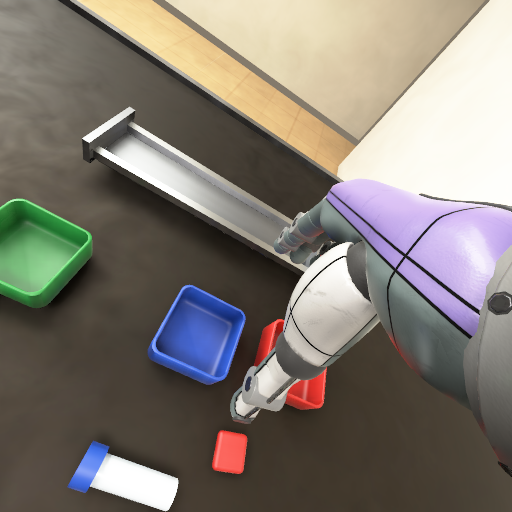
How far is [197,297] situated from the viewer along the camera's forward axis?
29.1 centimetres

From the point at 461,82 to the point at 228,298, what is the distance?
177.6 cm

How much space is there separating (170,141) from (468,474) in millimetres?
632

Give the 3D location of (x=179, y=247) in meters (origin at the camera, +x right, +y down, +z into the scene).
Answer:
(-0.095, -0.011, 0.334)

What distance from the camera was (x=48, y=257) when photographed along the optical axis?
26.0 centimetres

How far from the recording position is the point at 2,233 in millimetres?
249

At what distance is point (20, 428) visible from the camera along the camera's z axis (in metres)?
0.199

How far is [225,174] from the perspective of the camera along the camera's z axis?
43.9cm

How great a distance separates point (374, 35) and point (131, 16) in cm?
205.2

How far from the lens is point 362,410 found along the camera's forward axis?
337 millimetres

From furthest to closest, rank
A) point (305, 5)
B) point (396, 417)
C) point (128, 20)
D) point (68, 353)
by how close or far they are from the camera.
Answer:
point (305, 5) > point (128, 20) > point (396, 417) > point (68, 353)

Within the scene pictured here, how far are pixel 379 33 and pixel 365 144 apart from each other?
1.075 m

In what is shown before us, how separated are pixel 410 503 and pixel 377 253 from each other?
1.279ft

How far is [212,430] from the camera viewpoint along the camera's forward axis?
25.3 centimetres

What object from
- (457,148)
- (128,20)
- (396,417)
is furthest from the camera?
(128,20)

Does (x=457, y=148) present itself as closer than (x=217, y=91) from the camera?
Yes

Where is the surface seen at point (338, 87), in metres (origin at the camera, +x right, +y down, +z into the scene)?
(0.833, -1.702, 2.724)

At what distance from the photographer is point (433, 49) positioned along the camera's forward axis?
232.8 cm

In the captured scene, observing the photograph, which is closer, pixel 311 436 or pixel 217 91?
pixel 311 436

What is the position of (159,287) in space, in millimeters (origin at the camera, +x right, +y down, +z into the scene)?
(-107, 35, 298)

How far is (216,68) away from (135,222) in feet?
8.616

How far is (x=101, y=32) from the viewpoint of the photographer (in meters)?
0.476
